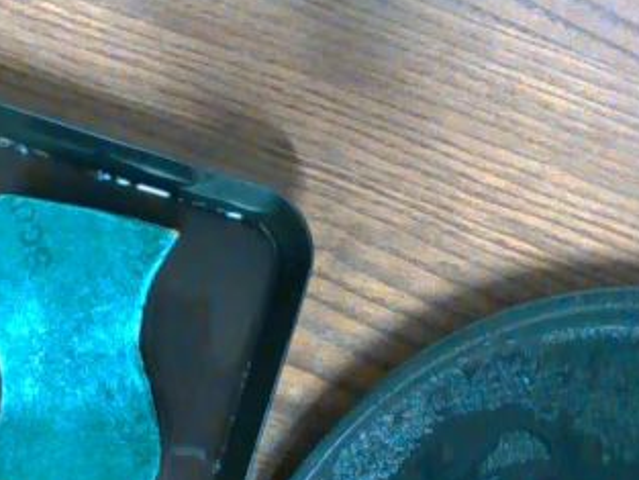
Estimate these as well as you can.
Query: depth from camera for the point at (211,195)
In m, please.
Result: 0.260 metres
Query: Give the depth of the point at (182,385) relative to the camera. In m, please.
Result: 0.262 metres
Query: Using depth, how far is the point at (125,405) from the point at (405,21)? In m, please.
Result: 0.205 metres
